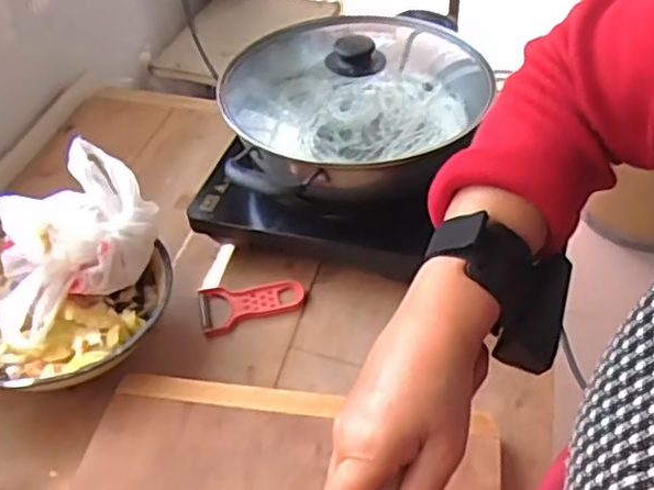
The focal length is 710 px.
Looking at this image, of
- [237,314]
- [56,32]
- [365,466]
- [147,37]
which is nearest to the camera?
[365,466]

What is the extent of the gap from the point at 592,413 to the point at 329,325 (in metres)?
0.412

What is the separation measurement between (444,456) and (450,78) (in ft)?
1.952

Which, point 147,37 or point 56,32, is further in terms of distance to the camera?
point 147,37

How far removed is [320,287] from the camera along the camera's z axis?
70.4 cm

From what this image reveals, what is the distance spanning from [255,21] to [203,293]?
676 millimetres

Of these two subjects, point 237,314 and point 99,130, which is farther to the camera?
point 99,130

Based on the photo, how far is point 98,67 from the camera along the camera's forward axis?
3.871 feet

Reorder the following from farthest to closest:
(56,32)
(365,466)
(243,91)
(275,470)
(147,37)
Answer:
(147,37), (56,32), (243,91), (275,470), (365,466)

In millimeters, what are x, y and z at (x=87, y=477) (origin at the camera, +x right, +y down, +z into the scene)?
(-176, 171, 532)

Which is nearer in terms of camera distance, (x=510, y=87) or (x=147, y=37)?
(x=510, y=87)

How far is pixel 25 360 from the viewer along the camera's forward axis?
22.58 inches

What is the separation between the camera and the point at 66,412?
1.999 ft

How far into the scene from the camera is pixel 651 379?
24.3 centimetres

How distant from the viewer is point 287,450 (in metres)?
0.545

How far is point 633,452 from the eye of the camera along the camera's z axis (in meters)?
0.234

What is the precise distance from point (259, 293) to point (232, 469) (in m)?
0.205

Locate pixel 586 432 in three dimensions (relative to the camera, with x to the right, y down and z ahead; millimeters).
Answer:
(101, 73, 274)

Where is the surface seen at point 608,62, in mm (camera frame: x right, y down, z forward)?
(144, -94, 360)

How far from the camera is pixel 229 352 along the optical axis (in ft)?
2.161

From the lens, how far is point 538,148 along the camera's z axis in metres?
0.384

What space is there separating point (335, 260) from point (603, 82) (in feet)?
1.196

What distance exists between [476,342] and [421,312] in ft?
0.106
